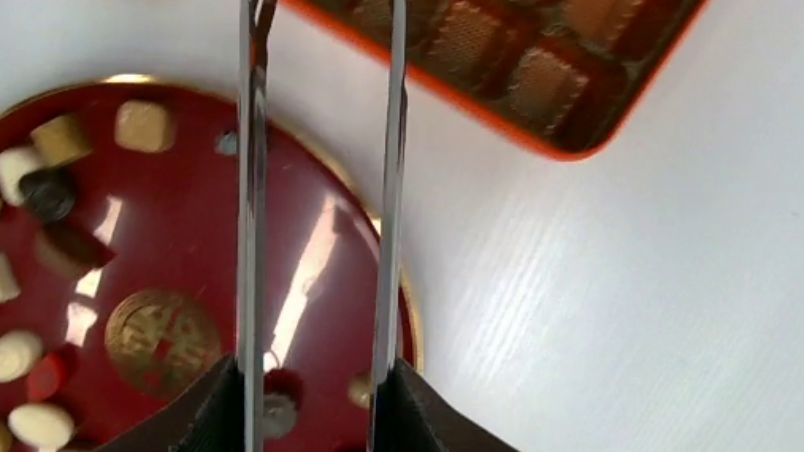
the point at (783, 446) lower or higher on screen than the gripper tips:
Lower.
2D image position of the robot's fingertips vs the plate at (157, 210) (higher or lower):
Lower.
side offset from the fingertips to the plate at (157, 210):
9.1 cm to the left.
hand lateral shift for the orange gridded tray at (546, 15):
10.8 cm to the right.
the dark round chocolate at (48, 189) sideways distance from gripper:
14.5 cm to the left.
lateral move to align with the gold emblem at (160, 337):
9.4 cm to the left.
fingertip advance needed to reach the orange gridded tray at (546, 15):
21.0 cm.
